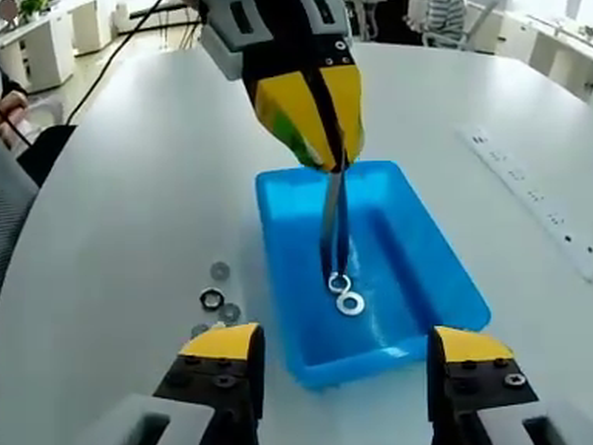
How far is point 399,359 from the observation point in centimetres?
15.6

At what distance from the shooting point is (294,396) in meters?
0.19

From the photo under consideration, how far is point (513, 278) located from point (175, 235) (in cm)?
30.5

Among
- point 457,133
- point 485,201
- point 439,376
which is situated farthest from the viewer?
point 457,133

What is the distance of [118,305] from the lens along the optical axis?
22.7cm

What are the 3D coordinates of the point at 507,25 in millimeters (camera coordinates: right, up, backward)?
(2094, 1984, -2352)

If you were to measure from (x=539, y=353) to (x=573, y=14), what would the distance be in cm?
606.7

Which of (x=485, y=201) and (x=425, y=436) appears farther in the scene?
(x=485, y=201)

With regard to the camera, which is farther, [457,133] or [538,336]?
[457,133]

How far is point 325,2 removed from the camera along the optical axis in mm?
150

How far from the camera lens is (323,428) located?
6.79 inches

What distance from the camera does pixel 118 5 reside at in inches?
124.60

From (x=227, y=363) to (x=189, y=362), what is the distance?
0.48 inches

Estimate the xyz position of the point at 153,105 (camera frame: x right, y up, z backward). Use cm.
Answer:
(-23.2, 17.4, -45.8)

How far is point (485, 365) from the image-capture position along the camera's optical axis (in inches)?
2.95

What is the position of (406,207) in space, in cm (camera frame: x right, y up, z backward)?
(8.9, 1.1, -25.5)

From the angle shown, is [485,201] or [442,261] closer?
[442,261]

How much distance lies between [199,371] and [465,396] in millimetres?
71

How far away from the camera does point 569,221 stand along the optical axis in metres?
0.29

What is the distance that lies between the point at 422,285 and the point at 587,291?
0.608ft

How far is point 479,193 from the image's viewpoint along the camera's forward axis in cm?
32.5

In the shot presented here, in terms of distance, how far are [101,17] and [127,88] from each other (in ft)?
12.47

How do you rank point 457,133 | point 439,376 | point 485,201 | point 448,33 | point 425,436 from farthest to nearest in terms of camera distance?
point 448,33 → point 457,133 → point 485,201 → point 425,436 → point 439,376
